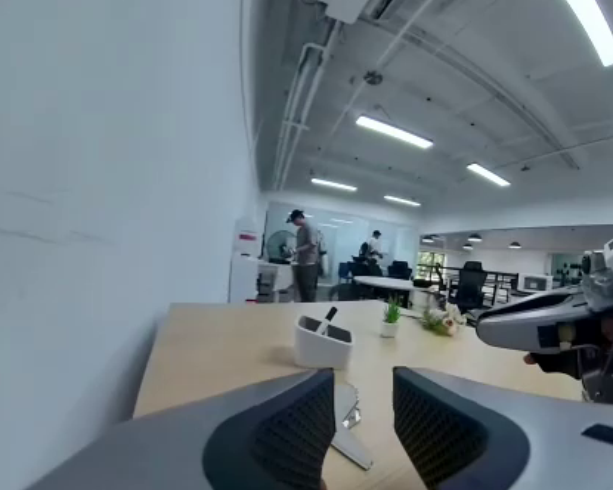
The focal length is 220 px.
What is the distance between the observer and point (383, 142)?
4.53 metres

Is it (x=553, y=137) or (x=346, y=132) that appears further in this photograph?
(x=346, y=132)

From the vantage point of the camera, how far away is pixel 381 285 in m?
2.24

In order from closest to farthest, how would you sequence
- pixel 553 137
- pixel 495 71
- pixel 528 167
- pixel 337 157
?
pixel 495 71 < pixel 553 137 < pixel 528 167 < pixel 337 157

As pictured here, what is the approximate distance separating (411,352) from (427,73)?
3.55 meters

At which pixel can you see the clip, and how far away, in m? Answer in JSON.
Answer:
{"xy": [346, 427], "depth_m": 0.250}

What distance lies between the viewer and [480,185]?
14.175ft

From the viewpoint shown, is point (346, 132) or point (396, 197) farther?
point (396, 197)

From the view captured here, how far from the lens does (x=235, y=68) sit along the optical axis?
49.79 inches

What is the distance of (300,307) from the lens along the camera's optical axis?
94.0 centimetres

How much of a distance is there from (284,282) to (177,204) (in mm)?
2727

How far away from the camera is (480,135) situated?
124.66 inches

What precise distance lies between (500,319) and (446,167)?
5881mm

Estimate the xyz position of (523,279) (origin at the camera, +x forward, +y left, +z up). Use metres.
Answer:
(2.049, -2.835, -0.437)

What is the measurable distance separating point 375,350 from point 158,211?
82.8 cm

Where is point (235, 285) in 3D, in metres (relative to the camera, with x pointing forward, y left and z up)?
(2.614, 0.831, -0.461)

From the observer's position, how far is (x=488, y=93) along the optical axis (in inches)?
87.63

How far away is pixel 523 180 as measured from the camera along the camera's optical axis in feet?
11.53
